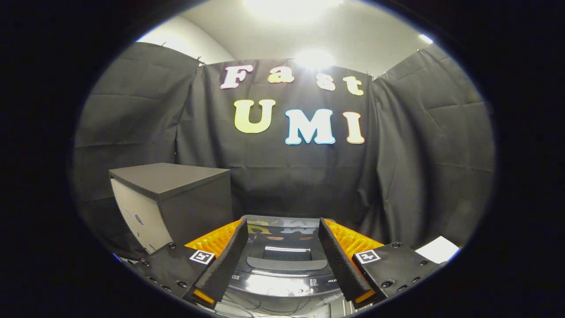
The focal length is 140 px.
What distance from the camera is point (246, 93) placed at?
1002 mm

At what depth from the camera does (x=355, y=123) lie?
39.78 inches

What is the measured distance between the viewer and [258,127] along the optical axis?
3.292 ft

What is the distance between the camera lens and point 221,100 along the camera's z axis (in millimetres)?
945

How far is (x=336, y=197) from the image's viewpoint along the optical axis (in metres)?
0.999

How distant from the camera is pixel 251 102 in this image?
1.000m

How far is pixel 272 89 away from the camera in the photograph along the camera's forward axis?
1020 mm

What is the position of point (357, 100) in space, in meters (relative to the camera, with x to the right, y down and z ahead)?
(0.624, -0.606, 1.024)

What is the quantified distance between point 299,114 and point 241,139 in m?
0.479

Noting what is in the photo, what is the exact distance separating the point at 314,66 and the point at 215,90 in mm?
930

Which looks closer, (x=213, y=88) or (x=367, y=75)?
(x=213, y=88)

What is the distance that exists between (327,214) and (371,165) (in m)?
0.560

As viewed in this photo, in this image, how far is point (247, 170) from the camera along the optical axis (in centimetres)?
97.6

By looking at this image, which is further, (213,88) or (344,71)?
(344,71)

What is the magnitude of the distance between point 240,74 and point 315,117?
80.6 centimetres

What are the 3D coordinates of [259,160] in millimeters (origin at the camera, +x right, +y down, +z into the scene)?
(-190, -6, 984)

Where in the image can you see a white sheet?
[437,249]
